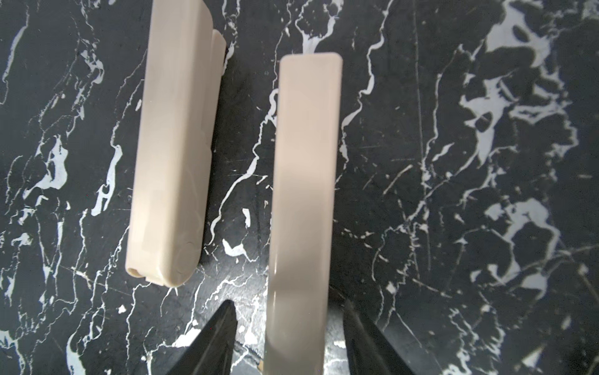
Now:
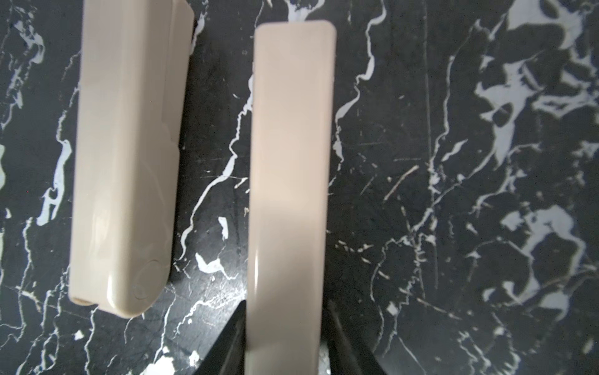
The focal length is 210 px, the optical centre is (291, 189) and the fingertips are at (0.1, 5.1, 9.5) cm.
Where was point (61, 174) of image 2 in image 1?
[113, 173]
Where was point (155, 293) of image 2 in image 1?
[189, 271]
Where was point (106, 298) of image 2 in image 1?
[155, 269]
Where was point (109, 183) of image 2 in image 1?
[162, 177]
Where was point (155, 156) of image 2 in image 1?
[195, 157]
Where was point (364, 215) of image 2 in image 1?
[366, 207]
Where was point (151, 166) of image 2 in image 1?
[189, 166]
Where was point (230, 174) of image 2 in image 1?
[252, 172]
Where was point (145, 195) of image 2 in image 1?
[187, 188]
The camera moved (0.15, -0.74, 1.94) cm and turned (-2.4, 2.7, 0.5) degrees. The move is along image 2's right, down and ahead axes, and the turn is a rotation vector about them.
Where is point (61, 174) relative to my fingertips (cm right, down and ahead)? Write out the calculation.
In image 1: (113, 173)
Lens distortion: small
With the camera's turn undone = (113, 173) rotated by (2.4, -2.7, -0.5) degrees = (94, 165)
Parallax in x = 94 - 61 = 33 px
Pixels from centre = 94 - 291 = -197 px
Depth = (focal length * move right - pixels from centre * move ahead) / parallax = (210 * 0.15 - (-197) * 1.94) / 33 = (31.5 - (-382.18)) / 33 = 413.68 / 33 = 12.5 cm
Right of the camera = (x - centre x) * depth / focal length = (61 - 291) * 12.5 / 210 = -13.7 cm
Down from the camera = (y - centre y) * depth / focal length = (174 - 189) * 12.5 / 210 = -0.9 cm
From the fingertips = (right, down, depth) - fingertips = (-13.7, -0.9, 12.5) - (0.1, 5.1, 9.5) = (-13.8, -6.0, 3.0) cm
Between the fingers? no
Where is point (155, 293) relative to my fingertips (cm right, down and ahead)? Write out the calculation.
In image 1: (189, 271)
Lens distortion: small
With the camera's turn undone = (189, 271) rotated by (2.4, -2.7, -0.5) degrees = (179, 264)
Parallax in y = 264 - 293 = -29 px
Pixels from centre = 264 - 189 = 75 px
Depth = (focal length * move down - pixels from centre * move ahead) / parallax = (210 * (-0.74) - 75 * 1.94) / (-29) = (-155.4 - 145.5) / (-29) = -300.9 / (-29) = 10.4 cm
Right of the camera ~ -6.8 cm
Down from the camera ~ 4.8 cm
From the fingertips = (right, down, depth) - fingertips = (-6.8, 4.8, 10.4) - (0.1, 5.1, 9.5) = (-6.9, -0.3, 0.9) cm
Between the fingers? no
